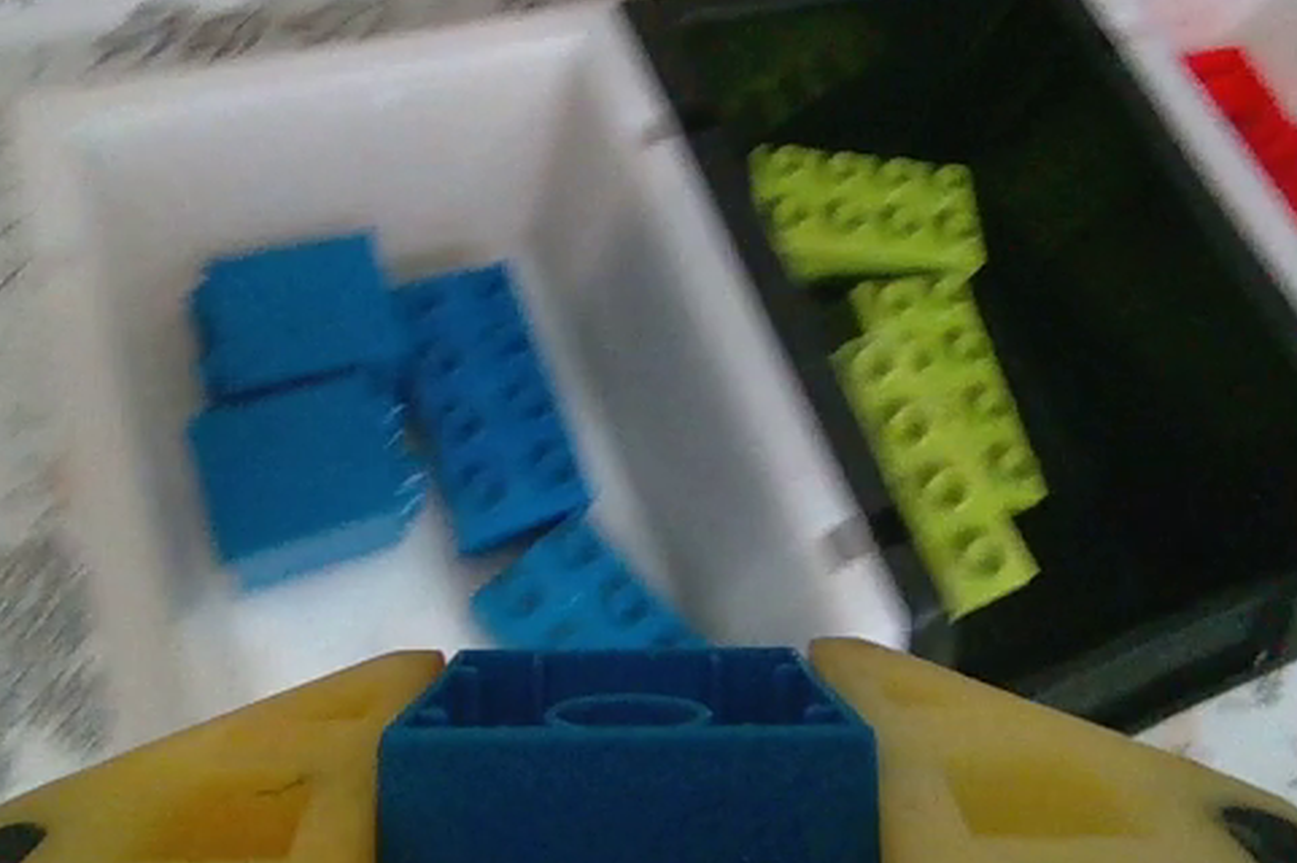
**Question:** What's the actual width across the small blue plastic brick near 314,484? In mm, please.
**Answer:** about 40 mm

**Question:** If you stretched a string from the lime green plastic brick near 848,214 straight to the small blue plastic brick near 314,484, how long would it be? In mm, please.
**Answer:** about 155 mm

